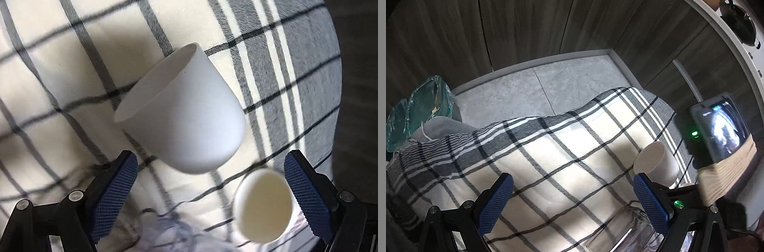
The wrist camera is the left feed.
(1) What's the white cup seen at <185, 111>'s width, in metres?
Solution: 0.059 metres
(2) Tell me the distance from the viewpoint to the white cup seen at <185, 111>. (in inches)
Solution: 3.9 inches
